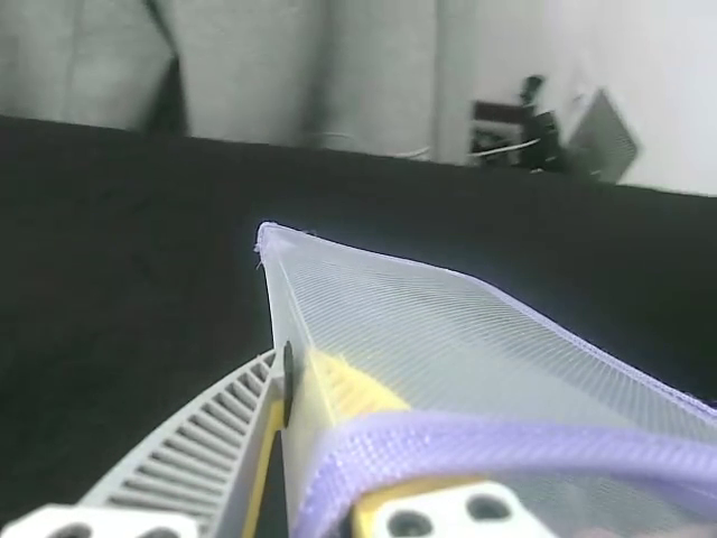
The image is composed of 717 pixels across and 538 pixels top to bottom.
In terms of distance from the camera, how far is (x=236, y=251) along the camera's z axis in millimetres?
370

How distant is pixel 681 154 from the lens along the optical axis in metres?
1.090

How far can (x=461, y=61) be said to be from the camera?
53.7cm

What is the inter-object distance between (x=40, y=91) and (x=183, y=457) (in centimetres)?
54.7

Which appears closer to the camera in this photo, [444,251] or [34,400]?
[34,400]

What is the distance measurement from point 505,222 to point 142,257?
283 millimetres

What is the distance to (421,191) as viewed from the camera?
435 mm

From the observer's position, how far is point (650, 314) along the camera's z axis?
1.235 feet

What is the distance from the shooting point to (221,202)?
1.312ft

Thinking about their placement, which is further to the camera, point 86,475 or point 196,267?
point 196,267

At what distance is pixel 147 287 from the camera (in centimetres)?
34.1

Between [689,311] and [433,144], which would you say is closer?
[689,311]

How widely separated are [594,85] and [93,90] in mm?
1345

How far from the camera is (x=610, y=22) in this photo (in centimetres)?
132.9

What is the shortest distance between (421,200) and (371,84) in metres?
0.171

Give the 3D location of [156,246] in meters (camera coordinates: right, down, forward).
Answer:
(-0.135, -0.012, 0.364)

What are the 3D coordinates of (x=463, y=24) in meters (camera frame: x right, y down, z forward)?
(0.118, -0.240, 0.516)

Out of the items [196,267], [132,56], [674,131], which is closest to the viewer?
[196,267]

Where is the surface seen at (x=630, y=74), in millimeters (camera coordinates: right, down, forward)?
(708, -468, 1274)

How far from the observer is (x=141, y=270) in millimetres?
349

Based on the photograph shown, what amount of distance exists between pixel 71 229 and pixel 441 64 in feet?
1.258

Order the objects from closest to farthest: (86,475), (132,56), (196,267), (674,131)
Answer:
(86,475) → (196,267) → (132,56) → (674,131)

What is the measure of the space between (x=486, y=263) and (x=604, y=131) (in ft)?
3.739
